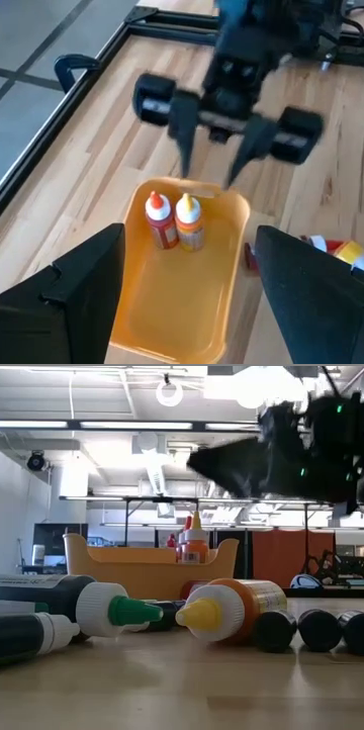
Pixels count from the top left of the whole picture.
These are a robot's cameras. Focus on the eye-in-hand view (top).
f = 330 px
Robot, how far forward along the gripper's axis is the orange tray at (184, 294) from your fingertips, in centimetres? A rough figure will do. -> roughly 25 cm
